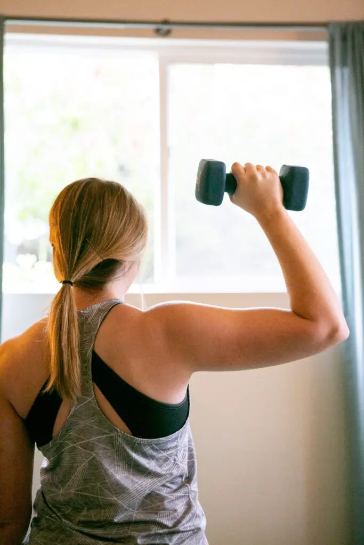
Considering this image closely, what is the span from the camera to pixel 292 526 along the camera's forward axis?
2.21 metres

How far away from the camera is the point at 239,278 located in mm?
2406

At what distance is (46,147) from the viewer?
2.37m

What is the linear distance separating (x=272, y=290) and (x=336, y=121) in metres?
0.76

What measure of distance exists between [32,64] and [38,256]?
878 millimetres

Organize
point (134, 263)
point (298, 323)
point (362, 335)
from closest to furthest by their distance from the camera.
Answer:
point (298, 323) < point (134, 263) < point (362, 335)

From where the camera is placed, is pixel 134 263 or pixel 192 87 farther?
pixel 192 87

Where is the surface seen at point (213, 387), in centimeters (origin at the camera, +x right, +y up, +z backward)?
(13, -48, -221)

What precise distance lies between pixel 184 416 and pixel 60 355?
0.24 metres

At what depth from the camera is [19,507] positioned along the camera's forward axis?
103 cm

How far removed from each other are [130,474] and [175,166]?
1719mm

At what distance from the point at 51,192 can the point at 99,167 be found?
0.24m

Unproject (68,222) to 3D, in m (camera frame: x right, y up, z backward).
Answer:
(-0.20, 0.09, -0.92)

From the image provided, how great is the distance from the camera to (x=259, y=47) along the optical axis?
2.38 m

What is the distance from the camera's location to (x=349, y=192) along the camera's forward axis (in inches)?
85.9

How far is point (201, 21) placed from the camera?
226 centimetres

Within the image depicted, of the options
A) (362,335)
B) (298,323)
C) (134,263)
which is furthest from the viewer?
(362,335)

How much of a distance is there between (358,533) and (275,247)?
1.76 m

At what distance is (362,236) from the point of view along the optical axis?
84.6 inches

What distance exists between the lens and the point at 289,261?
0.88 meters

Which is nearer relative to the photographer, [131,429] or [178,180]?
[131,429]

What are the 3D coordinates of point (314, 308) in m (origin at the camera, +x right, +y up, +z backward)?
(0.21, -0.06, -0.84)
